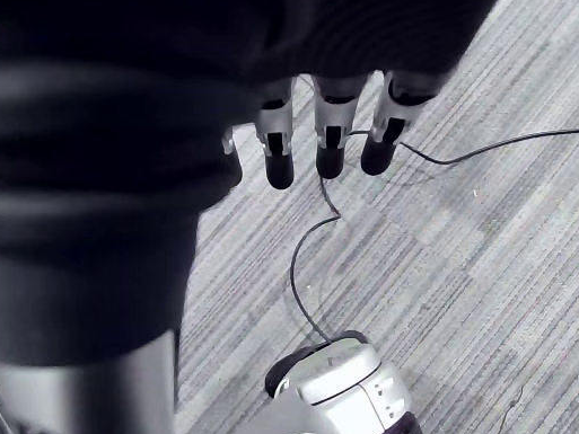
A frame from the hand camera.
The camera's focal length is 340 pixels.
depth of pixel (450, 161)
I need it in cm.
65.9 centimeters.

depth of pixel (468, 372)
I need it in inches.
21.9 inches.

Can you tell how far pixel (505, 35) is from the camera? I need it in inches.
29.5 inches.

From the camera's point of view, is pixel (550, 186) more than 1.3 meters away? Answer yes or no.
No.

